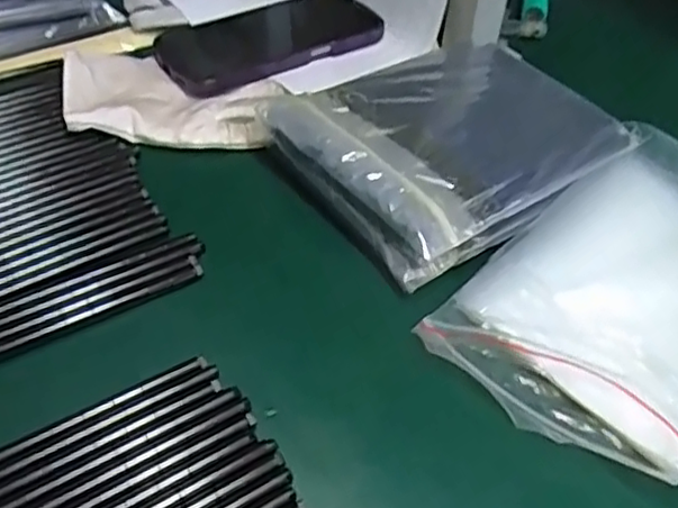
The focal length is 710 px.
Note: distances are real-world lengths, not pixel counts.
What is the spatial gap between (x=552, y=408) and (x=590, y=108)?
0.213 m

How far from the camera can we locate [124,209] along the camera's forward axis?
16.36 inches

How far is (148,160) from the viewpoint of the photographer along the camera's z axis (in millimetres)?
458

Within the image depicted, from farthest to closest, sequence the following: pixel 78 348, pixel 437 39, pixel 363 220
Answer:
pixel 437 39 → pixel 363 220 → pixel 78 348

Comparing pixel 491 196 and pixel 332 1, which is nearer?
pixel 491 196

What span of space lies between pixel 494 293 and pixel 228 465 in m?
0.162

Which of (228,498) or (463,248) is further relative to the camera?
(463,248)

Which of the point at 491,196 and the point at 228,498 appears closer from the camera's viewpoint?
the point at 228,498

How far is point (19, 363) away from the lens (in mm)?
347

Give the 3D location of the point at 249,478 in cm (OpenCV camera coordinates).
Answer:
(-3.8, 9.5, 30.2)

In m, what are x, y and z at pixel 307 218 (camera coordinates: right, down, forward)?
(-0.020, -0.023, 0.452)

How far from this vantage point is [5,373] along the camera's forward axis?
345 millimetres

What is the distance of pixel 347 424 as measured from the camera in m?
0.351

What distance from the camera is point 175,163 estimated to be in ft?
1.510

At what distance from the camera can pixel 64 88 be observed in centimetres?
47.7

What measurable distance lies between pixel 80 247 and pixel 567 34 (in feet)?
1.933

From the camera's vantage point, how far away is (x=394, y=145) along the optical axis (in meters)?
0.404

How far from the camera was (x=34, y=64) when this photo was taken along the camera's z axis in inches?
21.23

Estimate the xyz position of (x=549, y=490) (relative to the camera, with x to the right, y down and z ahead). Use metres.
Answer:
(0.094, 0.105, 0.319)

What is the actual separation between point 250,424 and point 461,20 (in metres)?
0.348

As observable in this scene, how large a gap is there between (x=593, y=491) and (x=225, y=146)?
297 millimetres

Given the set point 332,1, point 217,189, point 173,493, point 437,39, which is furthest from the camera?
point 332,1

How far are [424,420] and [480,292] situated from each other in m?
0.074
